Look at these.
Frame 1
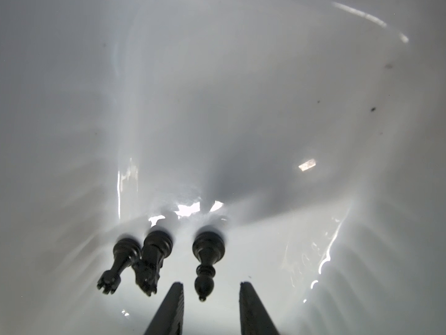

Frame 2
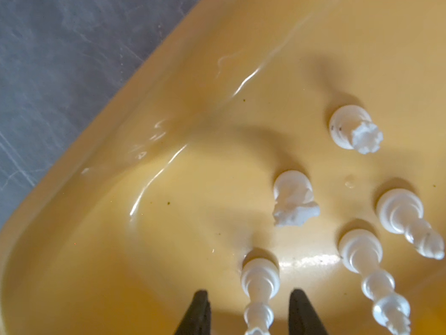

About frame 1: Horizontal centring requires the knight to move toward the right.
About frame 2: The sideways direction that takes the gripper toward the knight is right.
